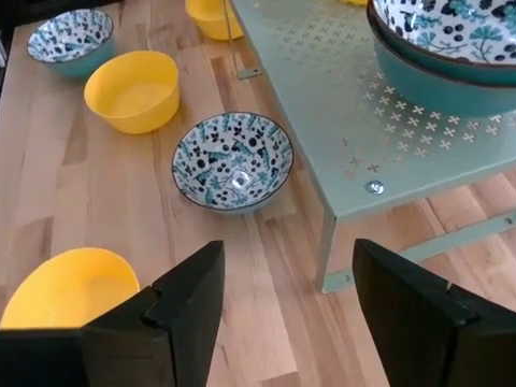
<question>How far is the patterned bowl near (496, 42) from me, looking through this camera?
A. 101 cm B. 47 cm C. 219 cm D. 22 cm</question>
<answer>D.</answer>
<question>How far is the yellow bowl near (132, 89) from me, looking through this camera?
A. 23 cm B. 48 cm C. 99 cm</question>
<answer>B.</answer>
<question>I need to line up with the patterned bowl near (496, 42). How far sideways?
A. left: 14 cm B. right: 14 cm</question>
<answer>B.</answer>
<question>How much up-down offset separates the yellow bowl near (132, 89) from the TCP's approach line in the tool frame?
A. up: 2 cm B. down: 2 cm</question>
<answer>A.</answer>
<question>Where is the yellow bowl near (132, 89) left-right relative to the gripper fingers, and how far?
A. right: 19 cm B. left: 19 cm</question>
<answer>B.</answer>
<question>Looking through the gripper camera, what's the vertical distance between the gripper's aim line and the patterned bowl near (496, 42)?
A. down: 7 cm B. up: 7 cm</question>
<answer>B.</answer>
